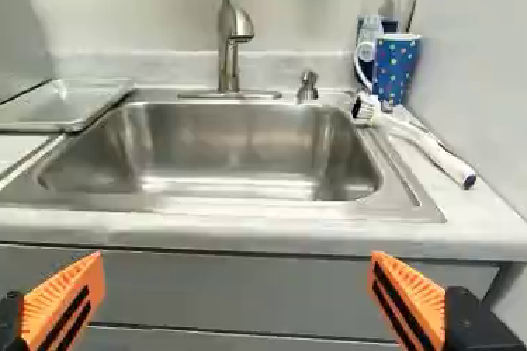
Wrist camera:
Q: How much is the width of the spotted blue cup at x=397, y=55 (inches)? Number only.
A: 3.0
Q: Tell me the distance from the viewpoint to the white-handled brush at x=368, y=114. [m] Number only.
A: 0.633
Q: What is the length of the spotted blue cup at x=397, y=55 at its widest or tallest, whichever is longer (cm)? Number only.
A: 14.4
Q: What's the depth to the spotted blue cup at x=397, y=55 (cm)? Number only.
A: 68.9
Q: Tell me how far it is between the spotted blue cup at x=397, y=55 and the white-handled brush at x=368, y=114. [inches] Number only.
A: 6.5
